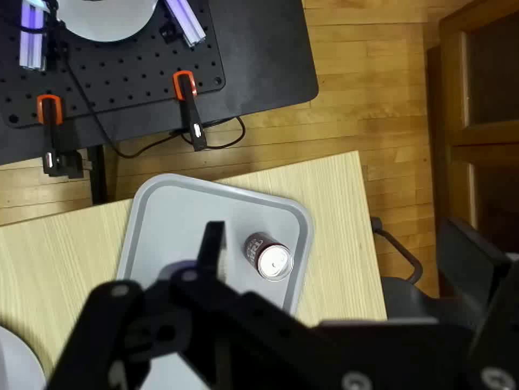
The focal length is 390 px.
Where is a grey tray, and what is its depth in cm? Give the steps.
Pixel: (181, 202)
Endpoints: (128, 224), (306, 263)
Apparent span = √((306 - 128)² + (263 - 224)²) = 182 px
Actual span ≈ 30.5 cm
Depth = focal length · actual span / apparent span = 390 · 30.5 / 182 = 65.4 cm
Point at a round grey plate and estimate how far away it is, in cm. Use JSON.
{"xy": [6, 369], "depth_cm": 59.5}
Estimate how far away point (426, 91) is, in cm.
153.2
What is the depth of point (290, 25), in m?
0.623
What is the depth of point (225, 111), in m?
0.606
